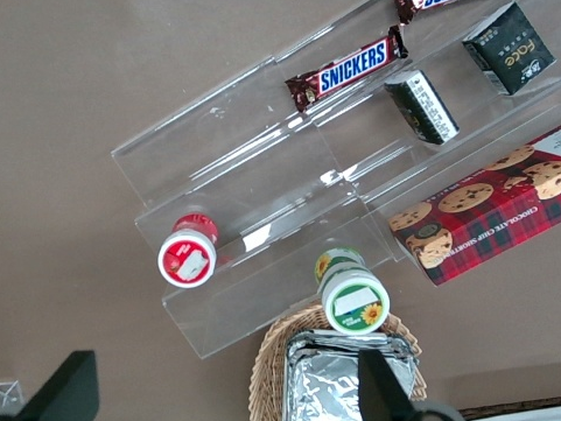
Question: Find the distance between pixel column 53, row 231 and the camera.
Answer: Close to 57.6 cm.

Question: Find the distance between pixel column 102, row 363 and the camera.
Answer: Close to 64.1 cm.

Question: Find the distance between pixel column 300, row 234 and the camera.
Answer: Close to 54.8 cm.

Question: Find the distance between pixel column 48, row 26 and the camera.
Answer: Close to 51.1 cm.

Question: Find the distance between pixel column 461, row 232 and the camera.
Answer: Close to 38.4 cm.

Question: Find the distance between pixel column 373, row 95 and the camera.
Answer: Close to 55.2 cm.

